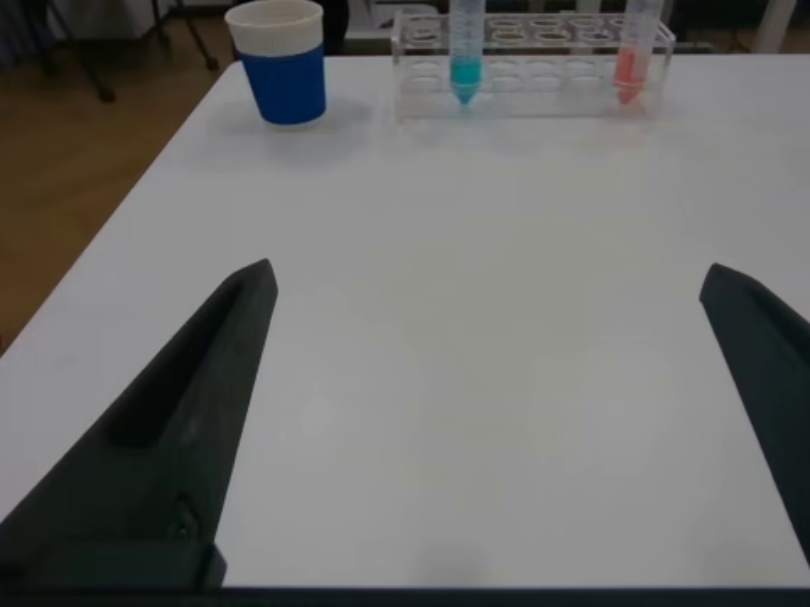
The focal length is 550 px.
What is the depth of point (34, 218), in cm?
163.1
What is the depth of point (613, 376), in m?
0.28
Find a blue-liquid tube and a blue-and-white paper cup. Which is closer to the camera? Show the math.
Blue-liquid tube: at (464, 68), depth: about 46.8 cm
Blue-and-white paper cup: at (277, 32), depth: about 41.6 cm
Depths: 41.6 < 46.8
Closer: blue-and-white paper cup
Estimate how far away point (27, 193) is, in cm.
173.7
